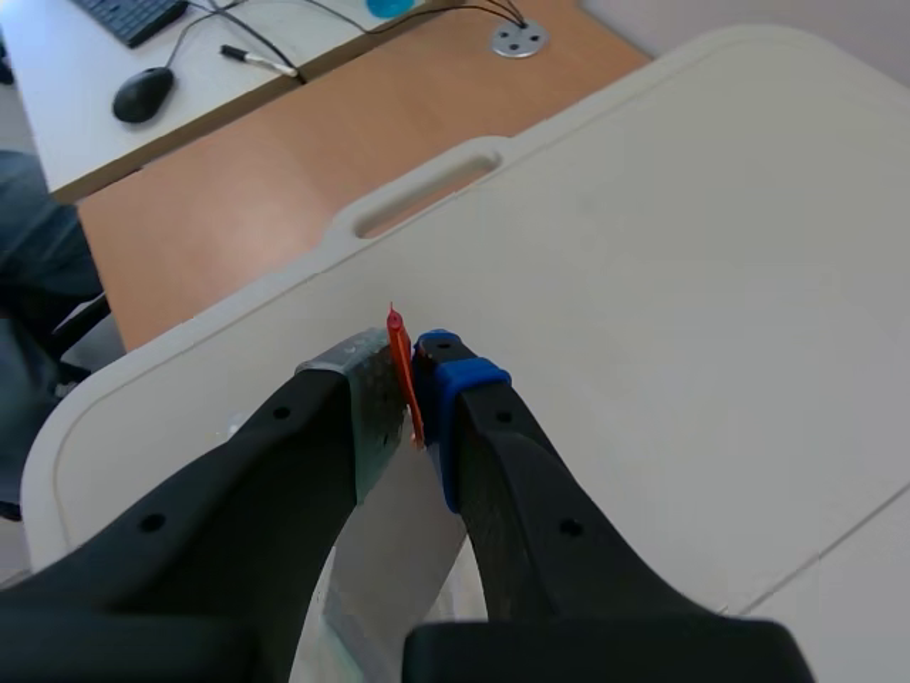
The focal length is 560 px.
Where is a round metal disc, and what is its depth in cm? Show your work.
Pixel: (512, 37)
Opposite edges: (491, 39), (546, 39)
Apparent span = 546 − 491 = 55 px
Actual span ≈ 7.3 cm
Distance = focal length × actual span ÷ apparent span = 560 × 7.3 ÷ 55 = 74.3 cm
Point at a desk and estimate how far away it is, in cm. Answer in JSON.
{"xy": [64, 120], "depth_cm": 77.2}
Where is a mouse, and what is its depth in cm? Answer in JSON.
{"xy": [140, 96], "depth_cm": 73.7}
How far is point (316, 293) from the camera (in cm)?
31.0
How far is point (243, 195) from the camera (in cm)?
67.0
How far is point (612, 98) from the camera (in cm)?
34.9
